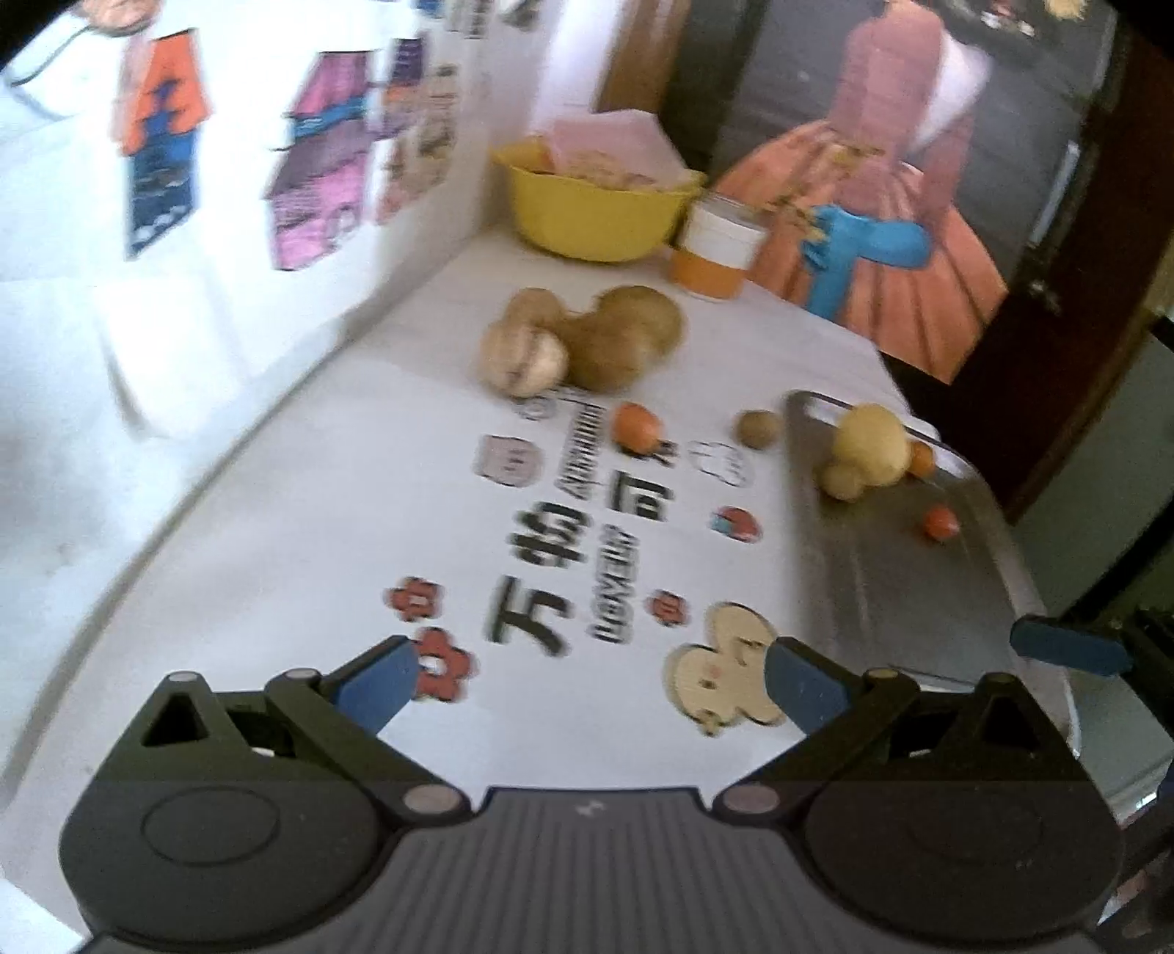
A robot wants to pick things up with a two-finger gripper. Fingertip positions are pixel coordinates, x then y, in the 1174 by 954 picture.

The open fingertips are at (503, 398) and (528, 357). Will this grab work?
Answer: Yes

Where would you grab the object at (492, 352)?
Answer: [[460, 357], [580, 388]]

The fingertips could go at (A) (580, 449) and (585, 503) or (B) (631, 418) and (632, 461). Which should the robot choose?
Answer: B

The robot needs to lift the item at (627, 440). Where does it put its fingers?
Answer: [[594, 445], [666, 433]]

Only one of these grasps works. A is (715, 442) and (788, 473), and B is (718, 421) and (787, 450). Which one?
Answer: B

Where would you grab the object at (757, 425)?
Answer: [[726, 428], [780, 445]]

